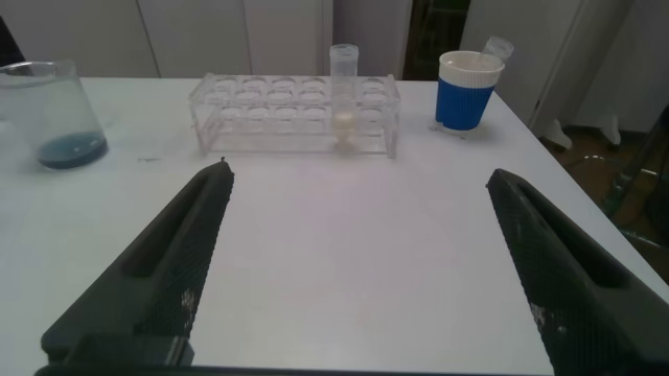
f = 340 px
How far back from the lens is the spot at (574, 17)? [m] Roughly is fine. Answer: 1.27 meters.
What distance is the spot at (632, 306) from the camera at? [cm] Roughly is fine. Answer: 7 centimeters.
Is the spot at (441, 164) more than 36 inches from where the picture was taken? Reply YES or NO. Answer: NO.
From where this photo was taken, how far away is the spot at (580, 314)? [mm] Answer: 75 millimeters.
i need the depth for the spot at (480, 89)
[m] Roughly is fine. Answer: 0.41 meters.
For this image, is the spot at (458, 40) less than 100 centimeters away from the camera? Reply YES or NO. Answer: NO.
